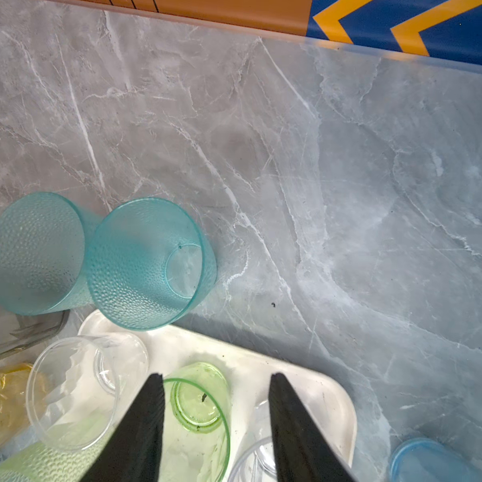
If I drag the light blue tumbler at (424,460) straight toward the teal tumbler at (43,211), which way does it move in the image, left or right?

left

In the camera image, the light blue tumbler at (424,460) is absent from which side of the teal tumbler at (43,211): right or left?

left

